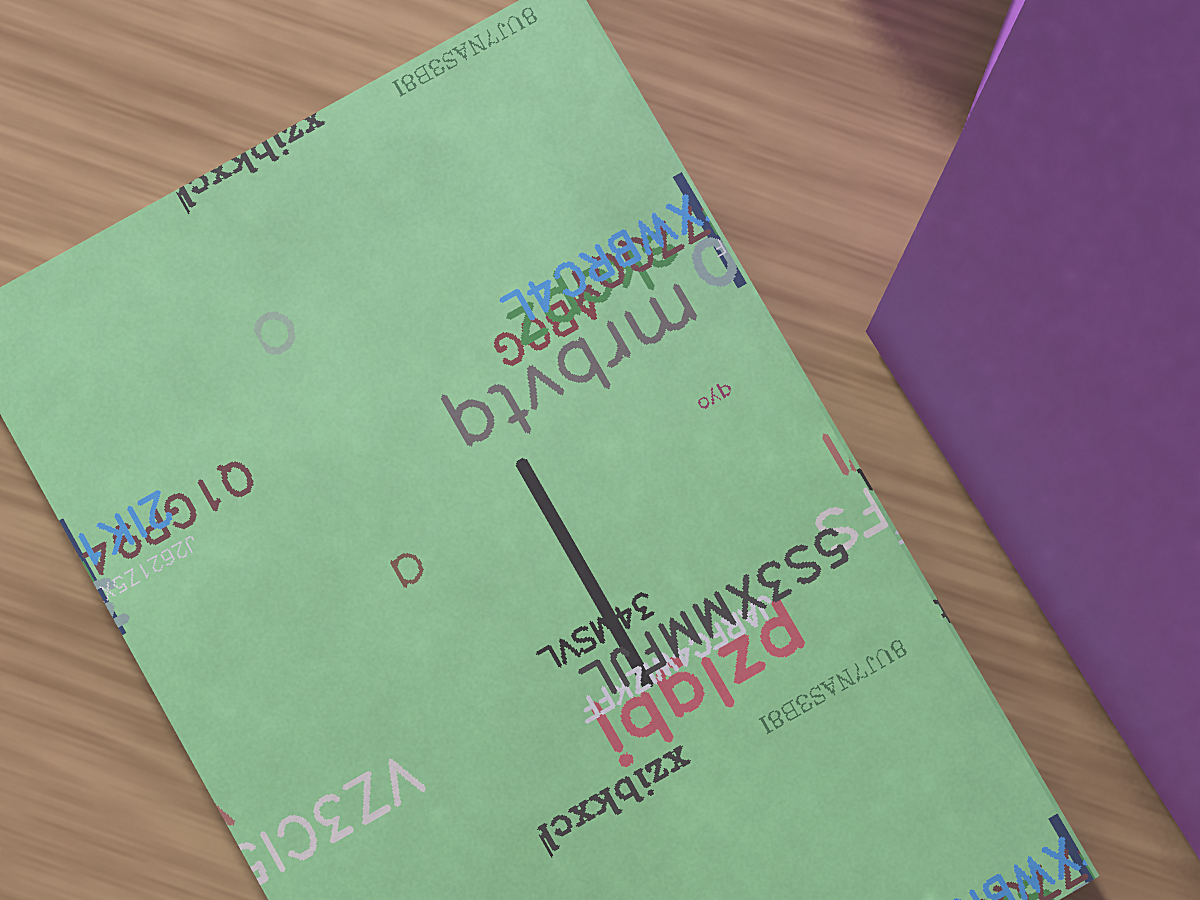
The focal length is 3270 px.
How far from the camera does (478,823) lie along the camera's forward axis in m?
0.60

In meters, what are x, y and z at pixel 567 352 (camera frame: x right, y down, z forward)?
(-0.006, -0.018, 0.616)

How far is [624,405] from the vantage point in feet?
2.02

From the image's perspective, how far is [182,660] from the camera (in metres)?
0.61

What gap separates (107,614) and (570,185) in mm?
120

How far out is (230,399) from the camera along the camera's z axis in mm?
614

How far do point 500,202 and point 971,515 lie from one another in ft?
0.35

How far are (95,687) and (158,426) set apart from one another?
0.05 meters

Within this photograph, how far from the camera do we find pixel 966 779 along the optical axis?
605mm

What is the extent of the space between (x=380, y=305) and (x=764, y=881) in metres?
0.13

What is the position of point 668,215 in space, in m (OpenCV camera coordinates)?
(0.013, -0.044, 0.619)

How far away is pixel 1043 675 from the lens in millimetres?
619

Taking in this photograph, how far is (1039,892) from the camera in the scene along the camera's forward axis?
1.976ft

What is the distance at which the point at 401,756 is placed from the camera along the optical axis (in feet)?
1.99

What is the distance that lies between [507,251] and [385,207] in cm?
2.5

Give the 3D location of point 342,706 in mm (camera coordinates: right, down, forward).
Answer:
(-48, 48, 607)

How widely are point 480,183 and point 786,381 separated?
0.227 feet

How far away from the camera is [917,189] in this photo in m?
0.63
